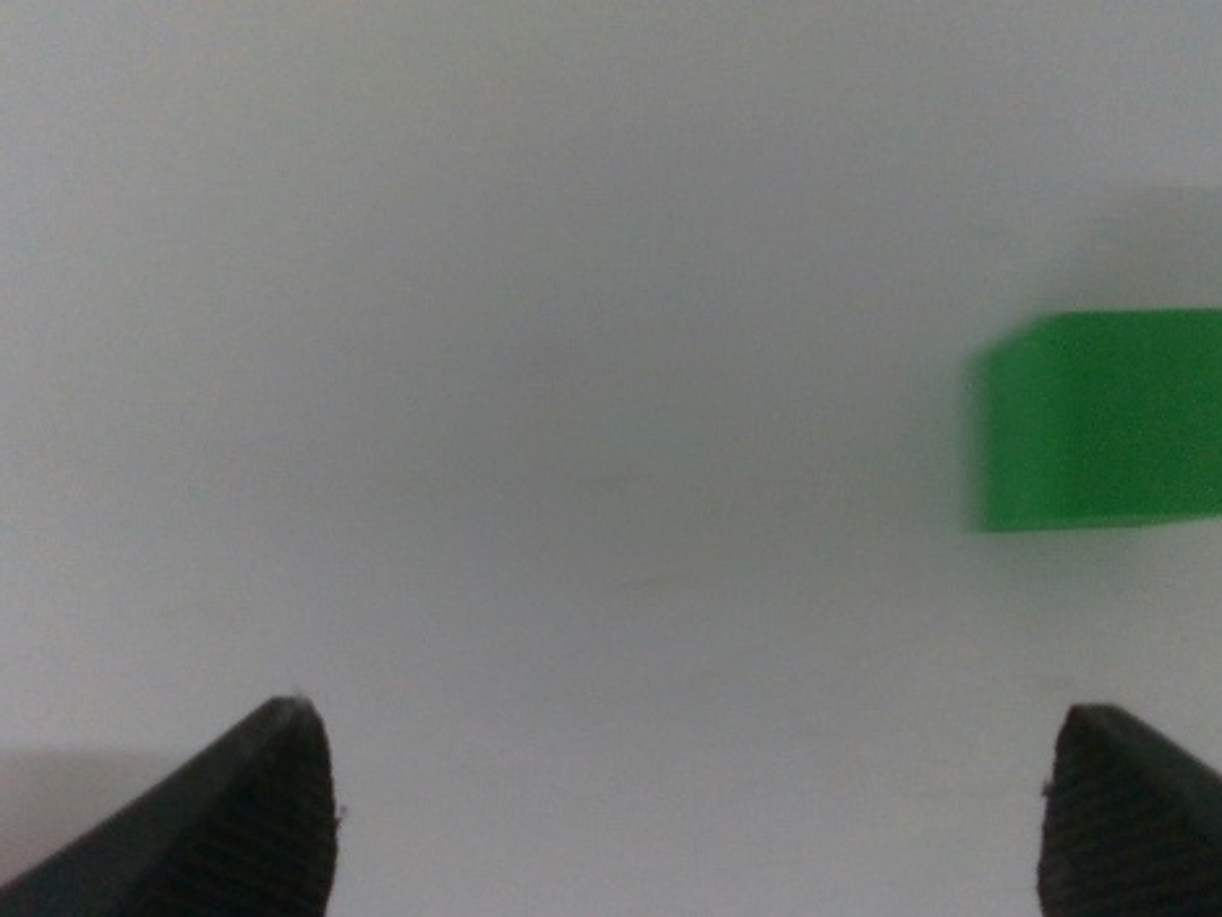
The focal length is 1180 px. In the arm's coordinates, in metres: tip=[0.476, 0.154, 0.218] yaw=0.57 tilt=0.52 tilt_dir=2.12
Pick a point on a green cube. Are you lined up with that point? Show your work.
Green cube: at (1116, 382)
Where the gripper would land: (641, 707)
Gap right in the picture ≈ 0.106 m
Gap up in the picture ≈ 0.077 m
Picture right, in the arm's axes = (cos(yaw), sin(yaw)) = (cos(0.57), sin(0.57)) = (0.842, 0.540)
Picture up, in the arm's axes = (-sin(yaw), cos(yaw)) = (-0.540, 0.842)
Move = gap right · picture right + gap up · picture up = 0.106 · (0.842, 0.540) + 0.077 · (-0.540, 0.842) = (0.048, 0.122) m
Goal = tip + move = (0.476, 0.154) + (0.048, 0.122) = (0.524, 0.276) m
Distance to move = √(0.048² + 0.122²) = 0.131 m
Lined up (within 0.02 m)? 0.131 ≥ 0.02, so no
